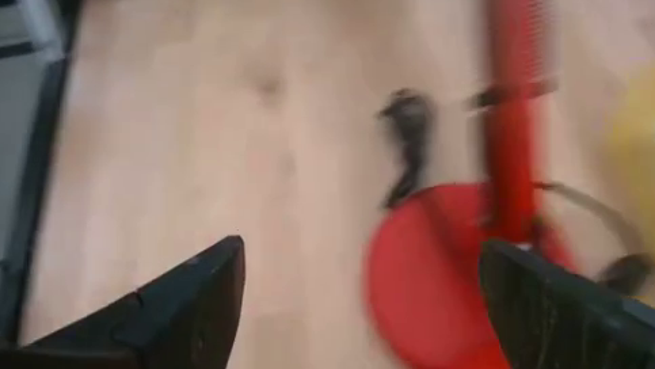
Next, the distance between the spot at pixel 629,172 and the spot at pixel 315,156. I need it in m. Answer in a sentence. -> The spot at pixel 629,172 and the spot at pixel 315,156 are 0.251 meters apart.
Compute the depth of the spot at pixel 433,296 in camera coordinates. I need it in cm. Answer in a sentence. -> The distance from the camera to the spot at pixel 433,296 is 29.8 centimeters.
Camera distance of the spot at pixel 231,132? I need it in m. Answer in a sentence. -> From the lens, the spot at pixel 231,132 is about 0.411 meters away.
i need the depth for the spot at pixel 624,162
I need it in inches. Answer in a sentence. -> The spot at pixel 624,162 appears at a camera distance of 13.6 inches.
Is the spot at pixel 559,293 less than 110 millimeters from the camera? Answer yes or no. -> Yes.
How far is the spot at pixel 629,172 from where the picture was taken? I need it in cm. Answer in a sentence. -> The estimated depth of the spot at pixel 629,172 from the camera is 34.3 centimeters.
